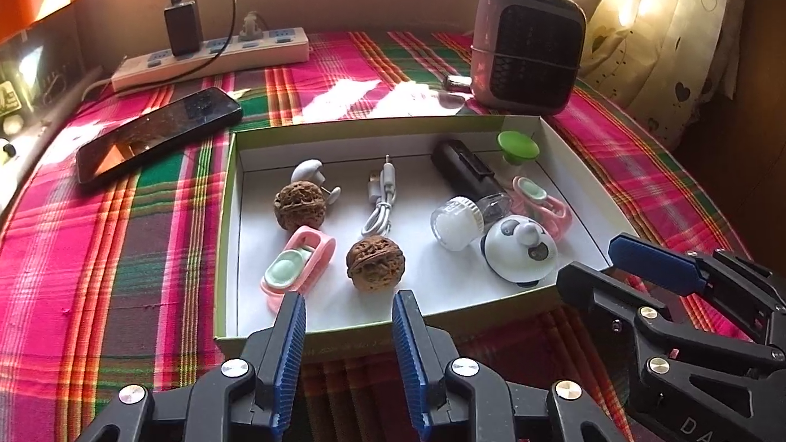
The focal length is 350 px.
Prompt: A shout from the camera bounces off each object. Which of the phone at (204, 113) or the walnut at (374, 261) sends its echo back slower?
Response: The phone.

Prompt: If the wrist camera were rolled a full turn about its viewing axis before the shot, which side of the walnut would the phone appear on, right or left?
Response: Left.

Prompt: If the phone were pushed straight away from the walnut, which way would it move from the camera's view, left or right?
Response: Left.

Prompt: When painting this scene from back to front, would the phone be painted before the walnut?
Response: Yes.

